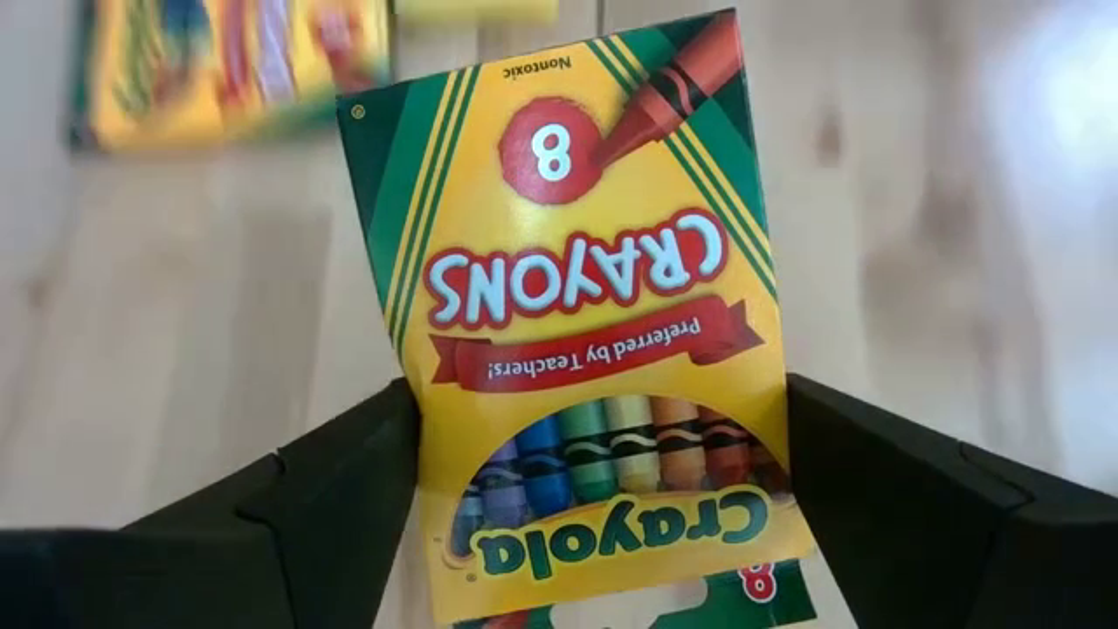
The physical width of the yellow-green crayon box at [556, 186] comes out to 65 mm.
The camera depth at the yellow-green crayon box at [556, 186] is 94 mm.
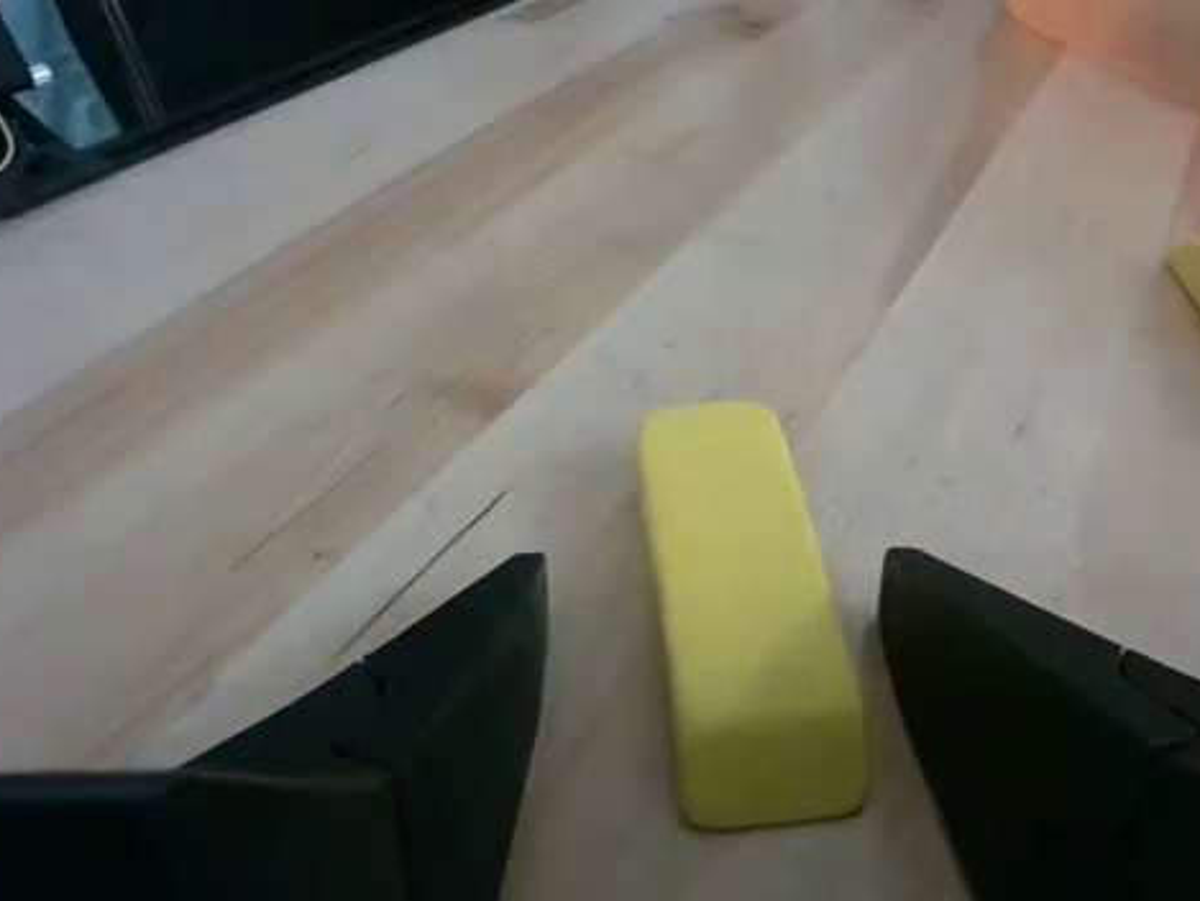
The physical width of the yellow block at [763, 674] comes out to 20 mm.
The camera depth at the yellow block at [763, 674] is 92 mm.
